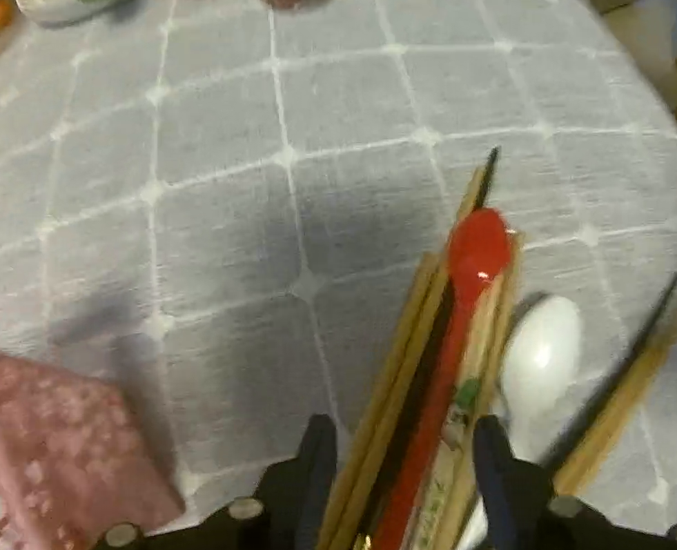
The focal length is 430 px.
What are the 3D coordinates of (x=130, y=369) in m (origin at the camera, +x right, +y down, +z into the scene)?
(-0.097, 0.040, 0.175)

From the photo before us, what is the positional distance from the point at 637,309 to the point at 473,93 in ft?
0.497

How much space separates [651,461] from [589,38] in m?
0.292

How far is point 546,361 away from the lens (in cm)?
15.9

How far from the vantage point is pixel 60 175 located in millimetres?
210

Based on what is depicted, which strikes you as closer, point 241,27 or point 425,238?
point 425,238

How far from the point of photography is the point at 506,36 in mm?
239

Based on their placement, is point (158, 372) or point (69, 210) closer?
point (158, 372)

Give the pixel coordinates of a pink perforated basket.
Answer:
[1,475]

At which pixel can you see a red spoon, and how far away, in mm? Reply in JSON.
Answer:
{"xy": [477, 261], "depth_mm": 176}

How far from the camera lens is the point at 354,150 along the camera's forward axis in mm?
210

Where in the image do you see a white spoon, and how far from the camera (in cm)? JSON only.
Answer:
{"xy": [543, 351], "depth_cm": 16.0}

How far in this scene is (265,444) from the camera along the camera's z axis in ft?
0.539

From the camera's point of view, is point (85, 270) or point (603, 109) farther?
point (603, 109)

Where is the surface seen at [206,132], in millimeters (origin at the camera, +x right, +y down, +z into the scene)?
(-73, -78, 215)

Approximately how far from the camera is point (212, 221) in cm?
19.8

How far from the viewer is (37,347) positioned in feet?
0.585

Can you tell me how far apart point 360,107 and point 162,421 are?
184 mm

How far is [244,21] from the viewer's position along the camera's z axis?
0.246 meters

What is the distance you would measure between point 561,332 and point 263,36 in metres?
0.243
